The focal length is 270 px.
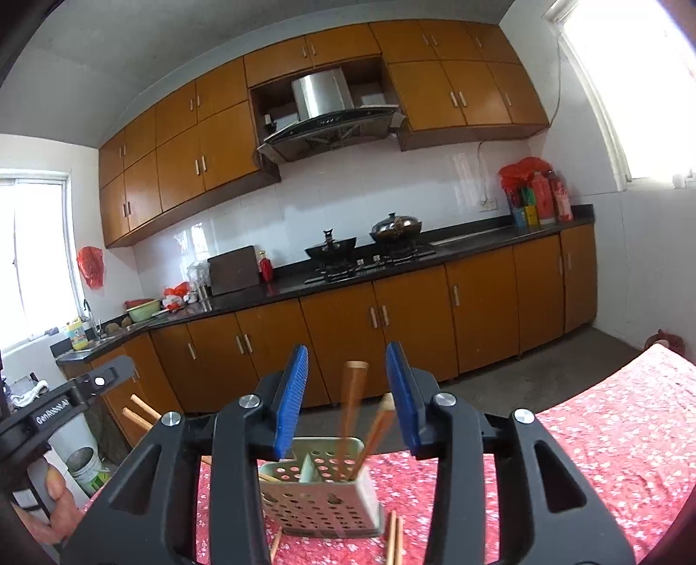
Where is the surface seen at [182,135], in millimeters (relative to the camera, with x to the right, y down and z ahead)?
(-1159, -1038, 1418)

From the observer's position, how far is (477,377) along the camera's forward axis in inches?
55.00

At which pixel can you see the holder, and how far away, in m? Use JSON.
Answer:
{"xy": [319, 491], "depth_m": 0.193}

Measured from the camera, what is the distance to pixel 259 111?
59.33 inches

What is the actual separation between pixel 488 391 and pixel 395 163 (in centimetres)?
159.4

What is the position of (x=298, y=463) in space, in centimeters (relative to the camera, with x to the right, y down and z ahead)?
(-5.6, 20.8, 25.6)

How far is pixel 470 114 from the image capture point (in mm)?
1318

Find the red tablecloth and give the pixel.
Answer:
[609,434]

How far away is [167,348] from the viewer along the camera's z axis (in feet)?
4.838

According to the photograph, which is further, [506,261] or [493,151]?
[493,151]

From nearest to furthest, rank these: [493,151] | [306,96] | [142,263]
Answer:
[306,96]
[493,151]
[142,263]

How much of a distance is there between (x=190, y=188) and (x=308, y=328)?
1.209 metres

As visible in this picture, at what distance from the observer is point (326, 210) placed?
183.9 cm

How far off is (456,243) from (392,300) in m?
0.584

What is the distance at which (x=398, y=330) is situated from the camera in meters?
1.368

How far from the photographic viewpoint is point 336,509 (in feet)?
0.667

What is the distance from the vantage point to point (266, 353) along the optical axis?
1426 millimetres

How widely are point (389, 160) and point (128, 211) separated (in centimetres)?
204.9
